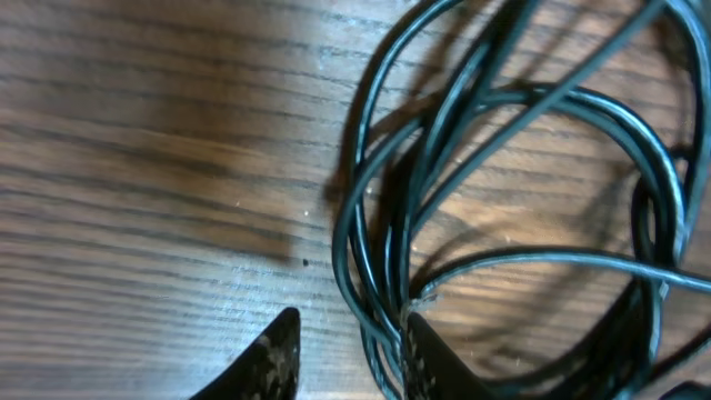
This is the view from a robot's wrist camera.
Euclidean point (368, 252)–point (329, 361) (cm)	5
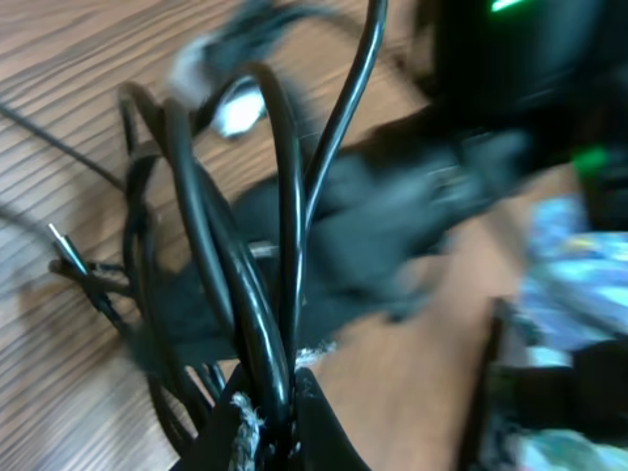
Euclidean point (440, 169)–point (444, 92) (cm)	3
